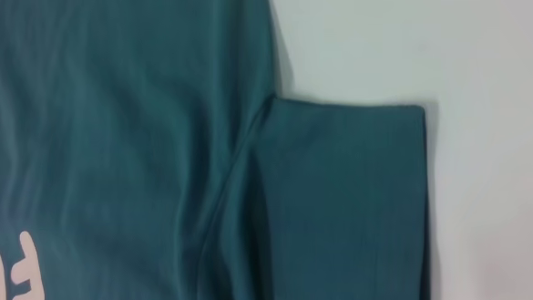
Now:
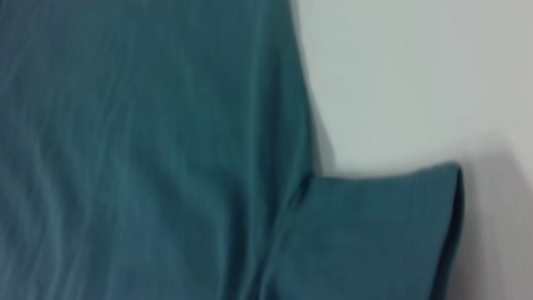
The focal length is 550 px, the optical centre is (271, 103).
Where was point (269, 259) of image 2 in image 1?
[229, 172]
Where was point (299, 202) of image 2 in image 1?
[260, 121]
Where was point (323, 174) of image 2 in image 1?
[284, 95]
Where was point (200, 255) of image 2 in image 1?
[161, 165]
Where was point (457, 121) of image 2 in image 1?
[417, 52]
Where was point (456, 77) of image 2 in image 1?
[420, 9]
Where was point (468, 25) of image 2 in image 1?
out of view
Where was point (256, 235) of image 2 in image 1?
[217, 149]
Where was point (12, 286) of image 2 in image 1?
out of view
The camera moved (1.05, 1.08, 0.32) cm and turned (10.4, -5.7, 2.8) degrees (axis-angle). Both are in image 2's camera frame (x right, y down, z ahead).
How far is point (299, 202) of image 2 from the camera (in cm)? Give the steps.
In image 1: (260, 121)
Lens distortion: small
Without the rotation = (260, 121) rotated by (-10.4, 5.7, -2.8) degrees = (319, 222)
Parallax in x = 319 − 299 = 20 px
Pixels from centre = 319 − 271 = 48 px
Depth = (focal length × move right − pixels from centre × move ahead) ÷ parallax = (550 × 1.05 − 48 × 0.32) ÷ 20 = (577.5 − 15.36) ÷ 20 = 562.14 ÷ 20 = 28.1 cm
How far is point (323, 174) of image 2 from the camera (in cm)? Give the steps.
In image 1: (284, 95)
Lens distortion: small
Without the rotation = (284, 95) rotated by (-10.4, 5.7, -2.8) degrees = (342, 194)
Parallax in y = 194 − 174 = 20 px
Pixels from centre = 194 − 103 = 91 px
Depth = (focal length × move down − pixels from centre × move ahead) ÷ parallax = (550 × 1.08 − 91 × 0.32) ÷ 20 = (594 − 29.12) ÷ 20 = 564.88 ÷ 20 = 28.2 cm
